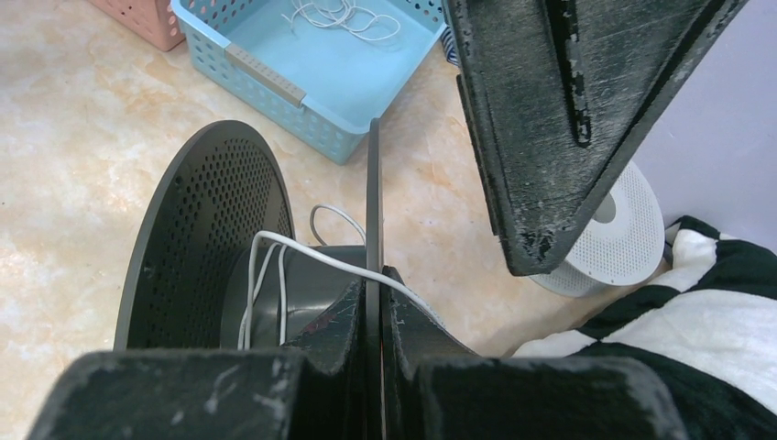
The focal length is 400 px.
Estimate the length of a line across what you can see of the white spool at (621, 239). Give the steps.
Physical size ≈ 16.1 cm
Endpoints: (572, 296), (656, 200)
Size in the image = √((656 - 572)² + (296 - 200)²) = 128 px
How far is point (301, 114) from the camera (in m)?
0.382
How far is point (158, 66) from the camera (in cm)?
40.8
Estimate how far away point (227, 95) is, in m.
0.423
